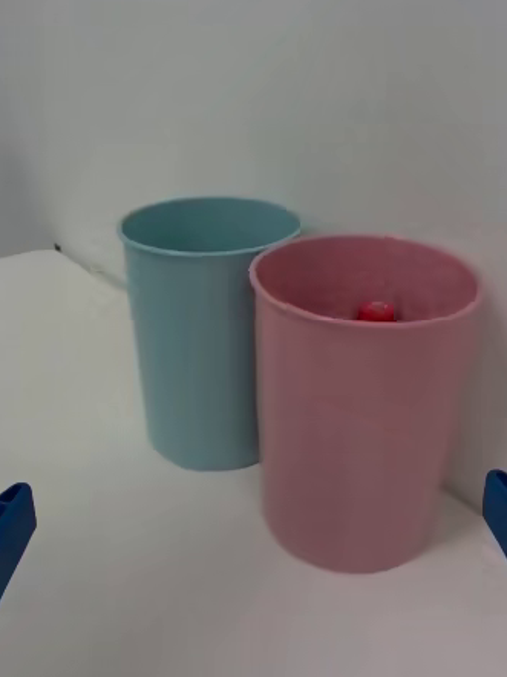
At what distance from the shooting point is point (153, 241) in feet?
1.880

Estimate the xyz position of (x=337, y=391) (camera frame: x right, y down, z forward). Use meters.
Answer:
(0.055, 0.034, 0.393)

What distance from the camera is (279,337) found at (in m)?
0.402

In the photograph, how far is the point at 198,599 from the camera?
44.9cm

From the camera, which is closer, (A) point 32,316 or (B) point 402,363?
(B) point 402,363

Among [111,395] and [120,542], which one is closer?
[120,542]

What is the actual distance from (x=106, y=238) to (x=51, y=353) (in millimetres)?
243

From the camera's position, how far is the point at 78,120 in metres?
0.884

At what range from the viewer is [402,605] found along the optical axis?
44.3 centimetres

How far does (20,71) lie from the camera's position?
3.253 feet

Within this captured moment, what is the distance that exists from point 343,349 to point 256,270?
0.101 m

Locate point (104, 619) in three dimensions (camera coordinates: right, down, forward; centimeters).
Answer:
(-10.6, 20.1, 43.4)

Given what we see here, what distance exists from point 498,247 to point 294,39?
10.00 inches

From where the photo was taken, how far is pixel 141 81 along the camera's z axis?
719 mm

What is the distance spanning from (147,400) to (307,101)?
1.021 feet

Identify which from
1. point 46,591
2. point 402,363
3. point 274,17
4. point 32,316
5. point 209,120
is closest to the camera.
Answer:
point 402,363

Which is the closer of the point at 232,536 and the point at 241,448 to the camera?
the point at 232,536

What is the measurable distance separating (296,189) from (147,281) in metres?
0.182

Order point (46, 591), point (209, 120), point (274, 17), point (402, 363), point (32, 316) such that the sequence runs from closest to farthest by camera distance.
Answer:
1. point (402, 363)
2. point (46, 591)
3. point (274, 17)
4. point (209, 120)
5. point (32, 316)

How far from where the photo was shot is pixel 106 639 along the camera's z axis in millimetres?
421

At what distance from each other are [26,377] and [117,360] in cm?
10.8

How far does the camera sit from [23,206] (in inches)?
46.38

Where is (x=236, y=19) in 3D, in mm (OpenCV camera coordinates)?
(-16, -304, 563)
